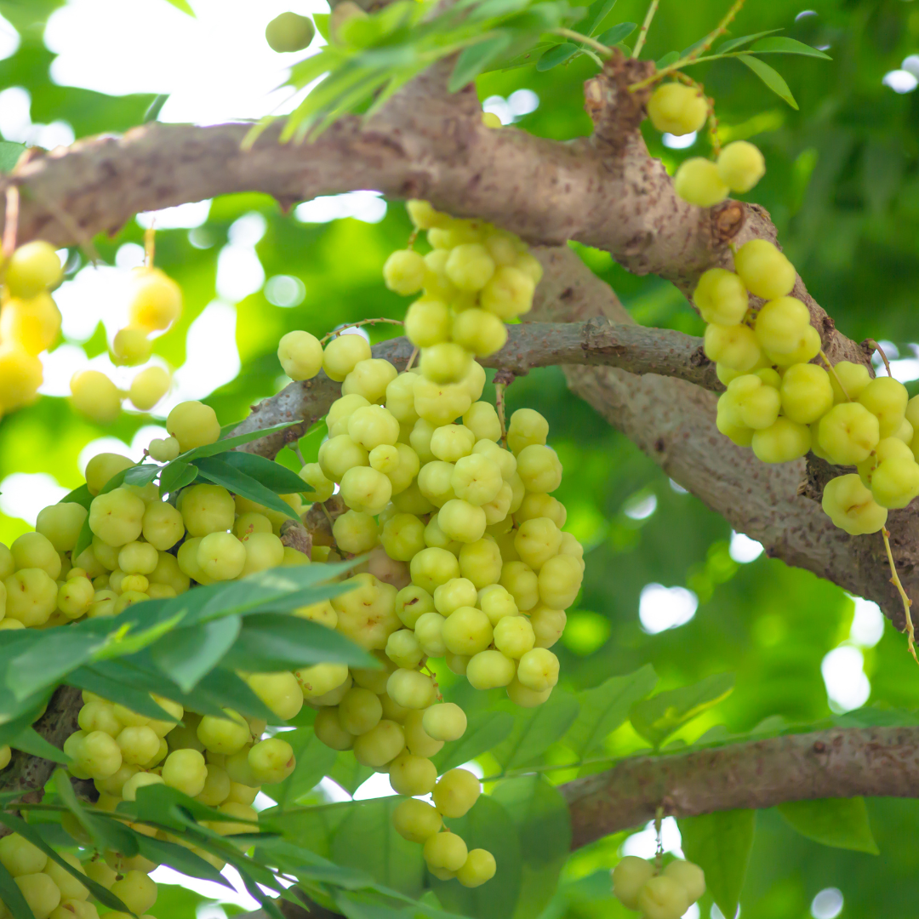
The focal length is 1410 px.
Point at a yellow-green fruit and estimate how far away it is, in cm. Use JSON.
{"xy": [765, 269], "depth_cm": 47.8}
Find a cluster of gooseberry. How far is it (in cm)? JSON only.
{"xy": [439, 527], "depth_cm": 55.1}
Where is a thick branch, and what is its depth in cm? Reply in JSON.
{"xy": [510, 357], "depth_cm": 62.0}
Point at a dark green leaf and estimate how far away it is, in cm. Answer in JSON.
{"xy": [291, 644], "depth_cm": 42.3}
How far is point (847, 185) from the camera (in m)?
0.893
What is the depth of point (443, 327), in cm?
45.3
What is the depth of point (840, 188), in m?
0.896
